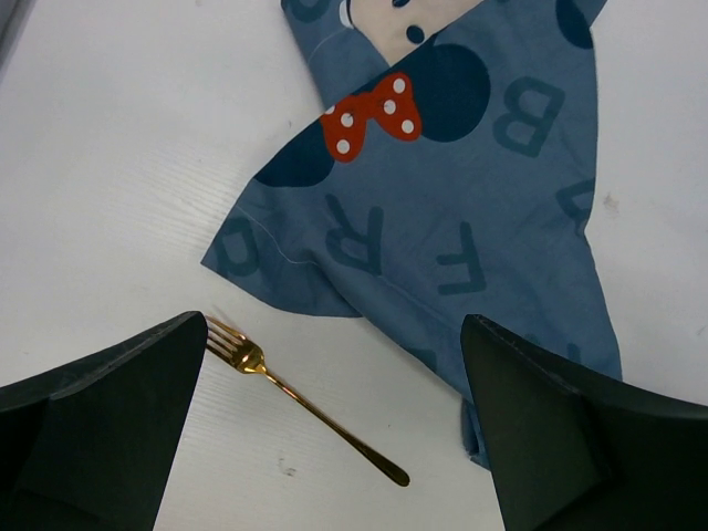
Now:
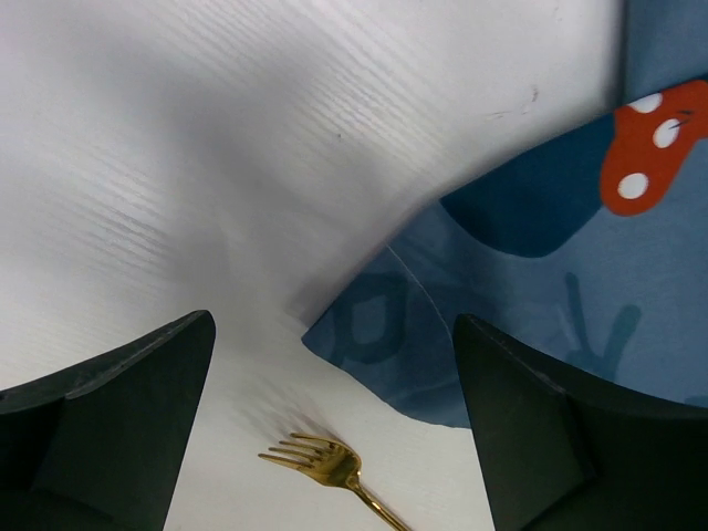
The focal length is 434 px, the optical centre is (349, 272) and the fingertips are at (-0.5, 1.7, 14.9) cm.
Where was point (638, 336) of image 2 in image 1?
[387, 222]
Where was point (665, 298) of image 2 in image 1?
[390, 198]
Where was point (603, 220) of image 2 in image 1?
[338, 166]
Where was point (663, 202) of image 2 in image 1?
[362, 152]
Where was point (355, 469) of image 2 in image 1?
[259, 356]
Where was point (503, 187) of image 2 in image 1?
[280, 162]
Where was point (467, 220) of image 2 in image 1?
[268, 180]
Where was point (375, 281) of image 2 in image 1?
[232, 223]
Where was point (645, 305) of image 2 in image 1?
[382, 205]
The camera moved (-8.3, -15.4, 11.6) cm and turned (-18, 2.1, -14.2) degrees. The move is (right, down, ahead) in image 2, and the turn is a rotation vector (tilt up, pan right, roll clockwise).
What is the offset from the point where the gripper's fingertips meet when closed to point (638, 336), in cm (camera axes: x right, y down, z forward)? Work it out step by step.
Same point in image 1: (387, 222)
Lens distortion: small
Corrected for the turn = (387, 222) rotated by (18, -2.1, 14.2) degrees = (404, 86)
Shift in y = 86 − 336 = -250 px
Pixels from centre = 86 − 272 = -186 px
Depth = (focal length × move down − pixels from centre × move ahead) ÷ shift = (434 × (-15.4) − (-186) × 11.6) ÷ (-250) = (-6683.6 − (-2157.6)) ÷ (-250) = -4526 ÷ (-250) = 18.1 cm
Right of the camera ≈ 12.3 cm
Down from the camera ≈ 2.7 cm
From the fingertips = (right, down, depth) − fingertips = (12.3, 2.7, 18.1) − (-0.5, 1.7, 14.9) = (12.8, 1.0, 3.2) cm
Between the fingers? no
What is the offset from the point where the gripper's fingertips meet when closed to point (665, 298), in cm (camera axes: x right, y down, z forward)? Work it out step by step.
Same point in image 1: (390, 198)
Lens distortion: small
Corrected for the turn = (390, 198) rotated by (18, -2.1, 14.2) degrees = (414, 59)
Shift in x = 414 − 665 = -251 px
Pixels from centre = 414 − 349 = 65 px
Depth = (focal length × move right − pixels from centre × move ahead) ÷ shift = (434 × (-8.3) − 65 × 11.6) ÷ (-251) = (-3602.2 − 754) ÷ (-251) = -4356.2 ÷ (-251) = 17.4 cm
Right of the camera ≈ 12.9 cm
Down from the camera ≈ 1.0 cm
From the fingertips = (right, down, depth) − fingertips = (12.9, 1.0, 17.4) − (-0.5, 1.7, 14.9) = (13.4, -0.7, 2.5) cm
Between the fingers? no
